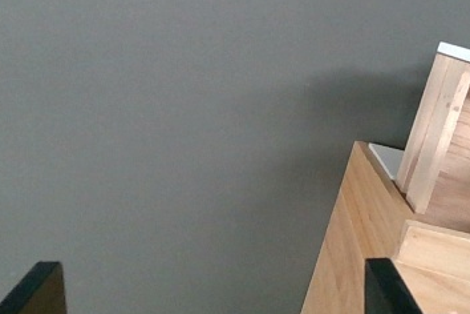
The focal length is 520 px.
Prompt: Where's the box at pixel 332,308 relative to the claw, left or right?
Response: right

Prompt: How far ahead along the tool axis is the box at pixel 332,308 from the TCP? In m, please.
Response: 0.334

